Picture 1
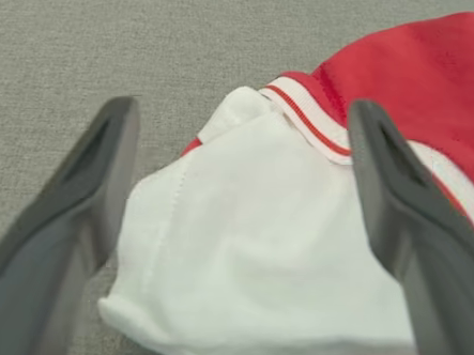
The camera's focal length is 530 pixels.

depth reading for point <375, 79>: 218 mm
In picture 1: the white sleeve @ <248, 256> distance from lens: 174 mm
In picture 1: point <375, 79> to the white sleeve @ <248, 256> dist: 96 mm
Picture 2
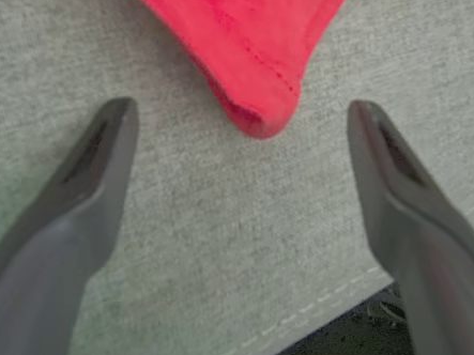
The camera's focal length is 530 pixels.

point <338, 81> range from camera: 136 mm
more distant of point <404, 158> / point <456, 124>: point <456, 124>
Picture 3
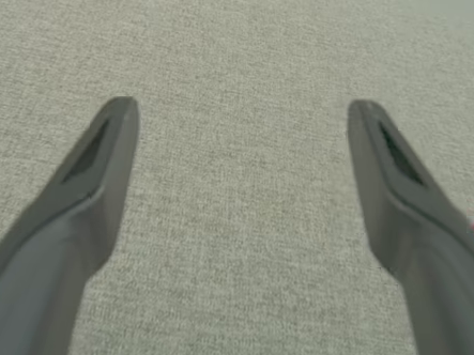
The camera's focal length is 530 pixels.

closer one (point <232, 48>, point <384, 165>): point <384, 165>
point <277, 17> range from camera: 342 mm
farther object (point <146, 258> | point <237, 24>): point <237, 24>
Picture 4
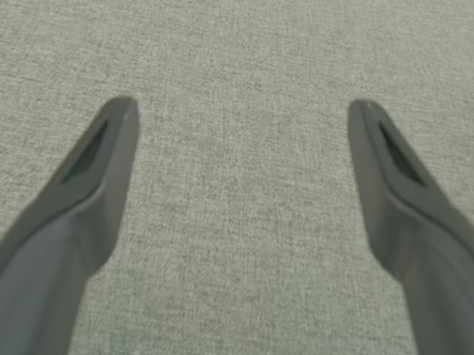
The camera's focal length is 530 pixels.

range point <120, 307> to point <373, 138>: 107 mm
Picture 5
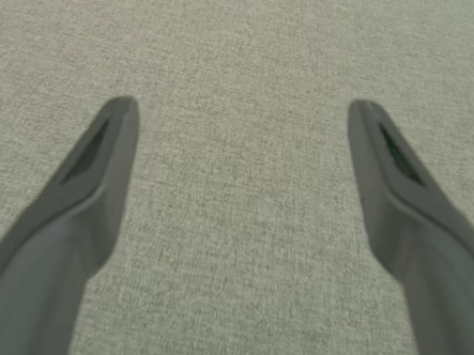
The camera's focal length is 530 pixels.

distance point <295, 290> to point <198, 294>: 35 mm
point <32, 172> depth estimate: 205 mm
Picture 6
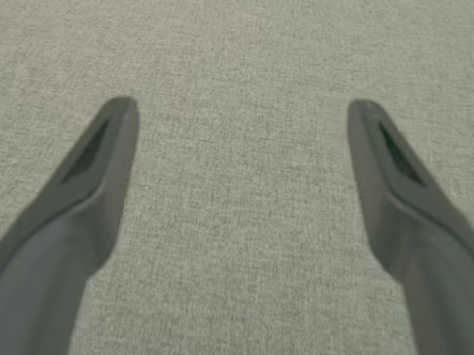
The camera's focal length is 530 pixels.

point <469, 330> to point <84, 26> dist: 275 mm
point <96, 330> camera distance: 185 mm
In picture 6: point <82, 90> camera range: 255 mm
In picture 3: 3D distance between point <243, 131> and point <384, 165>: 173 mm
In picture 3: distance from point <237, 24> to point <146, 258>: 178 mm
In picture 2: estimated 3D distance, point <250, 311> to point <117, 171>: 58 mm
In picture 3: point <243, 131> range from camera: 258 mm
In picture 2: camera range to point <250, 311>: 131 mm
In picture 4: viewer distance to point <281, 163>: 212 mm
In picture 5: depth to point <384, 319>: 195 mm
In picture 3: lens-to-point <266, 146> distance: 256 mm
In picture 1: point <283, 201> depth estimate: 187 mm
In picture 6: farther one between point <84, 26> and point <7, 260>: point <84, 26>
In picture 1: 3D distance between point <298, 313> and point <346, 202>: 46 mm
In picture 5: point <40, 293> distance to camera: 71 mm
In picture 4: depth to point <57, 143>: 193 mm
